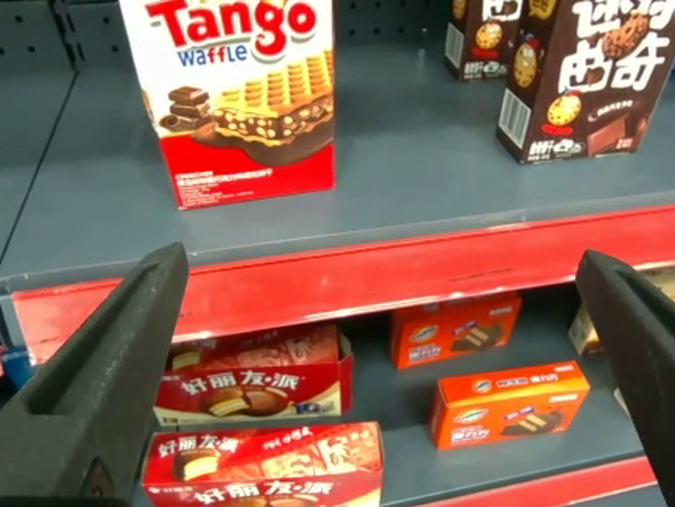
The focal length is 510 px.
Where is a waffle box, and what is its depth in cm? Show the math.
Pixel: (233, 52)
Endpoints: (145, 103), (332, 98)
Size in pixels = sqrt((332 - 145)**2 + (103 - 98)**2) = 187 px
Real size ~ 10.4 cm
Depth = focal length * real size / size in pixels = 510 * 10.4 / 187 = 28.4 cm
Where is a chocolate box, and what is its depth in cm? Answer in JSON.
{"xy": [596, 44], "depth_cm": 28.9}
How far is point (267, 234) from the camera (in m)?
0.289
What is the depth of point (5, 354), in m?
0.269
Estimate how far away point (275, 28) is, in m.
0.268
